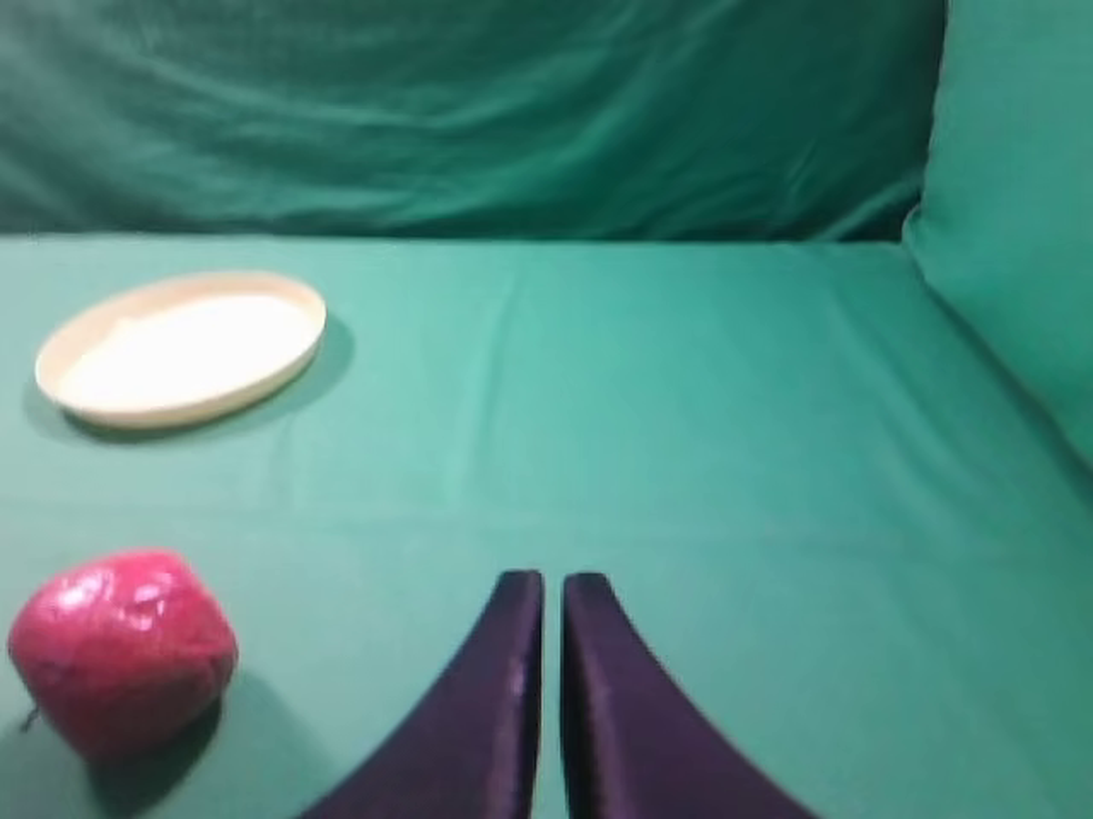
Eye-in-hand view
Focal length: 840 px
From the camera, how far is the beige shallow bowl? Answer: Somewhere near 23.4 inches.
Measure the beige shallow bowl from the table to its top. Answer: Its top is 0.8 inches up.
